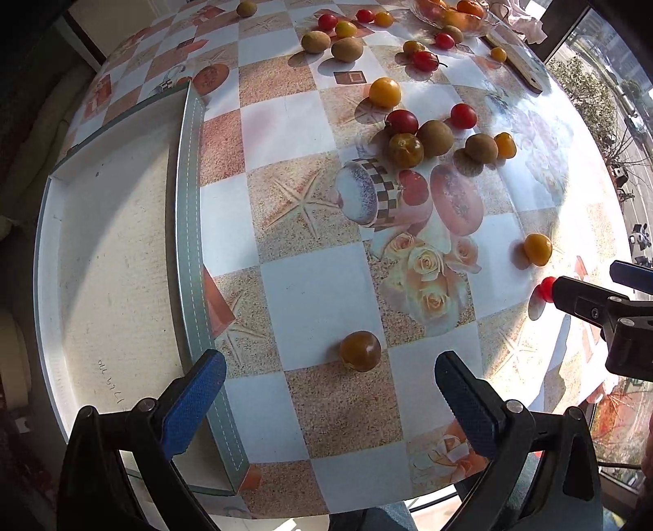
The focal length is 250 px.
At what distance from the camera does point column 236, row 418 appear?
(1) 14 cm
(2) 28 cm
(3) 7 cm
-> 1
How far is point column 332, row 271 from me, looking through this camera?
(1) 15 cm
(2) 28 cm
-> 1
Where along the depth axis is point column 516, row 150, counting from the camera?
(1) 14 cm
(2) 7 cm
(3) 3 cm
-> 1
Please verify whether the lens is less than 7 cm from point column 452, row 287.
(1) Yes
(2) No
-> 2
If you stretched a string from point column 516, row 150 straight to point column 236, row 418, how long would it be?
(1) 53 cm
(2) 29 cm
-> 2
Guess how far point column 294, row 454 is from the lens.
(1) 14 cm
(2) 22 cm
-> 1
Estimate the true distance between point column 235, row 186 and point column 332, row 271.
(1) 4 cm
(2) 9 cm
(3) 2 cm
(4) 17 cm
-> 2
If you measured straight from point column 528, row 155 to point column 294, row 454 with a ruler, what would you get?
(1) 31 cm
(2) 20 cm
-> 1
